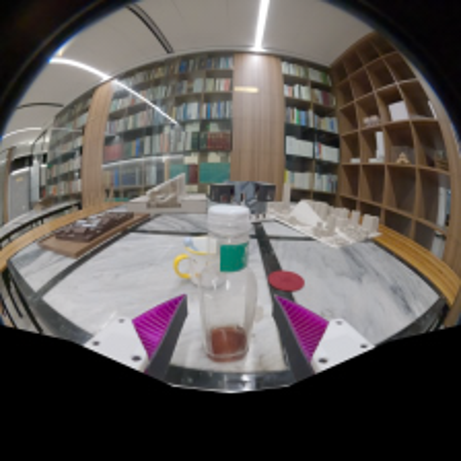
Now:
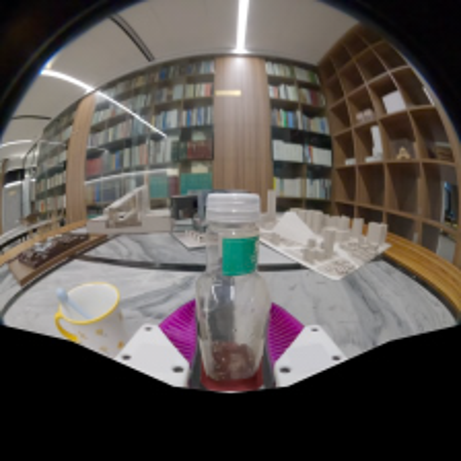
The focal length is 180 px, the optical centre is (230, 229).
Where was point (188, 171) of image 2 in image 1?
[205, 160]
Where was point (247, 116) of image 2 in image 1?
[264, 112]
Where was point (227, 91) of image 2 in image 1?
[245, 87]
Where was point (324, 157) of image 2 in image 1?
[331, 154]
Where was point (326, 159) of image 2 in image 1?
[333, 156]
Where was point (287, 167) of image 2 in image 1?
[296, 161]
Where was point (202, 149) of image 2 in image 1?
[221, 140]
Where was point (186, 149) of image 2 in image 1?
[206, 140]
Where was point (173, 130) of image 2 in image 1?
[194, 122]
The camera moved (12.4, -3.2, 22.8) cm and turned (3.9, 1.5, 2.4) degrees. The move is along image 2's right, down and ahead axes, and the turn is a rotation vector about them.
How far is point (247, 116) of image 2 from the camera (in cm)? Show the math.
In image 1: (264, 112)
Lens distortion: too large to triangulate
Depth by eye ≈ 203.9 cm
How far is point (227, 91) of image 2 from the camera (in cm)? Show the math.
In image 1: (245, 87)
Lens distortion: too large to triangulate
Depth by eye ≈ 195.8 cm
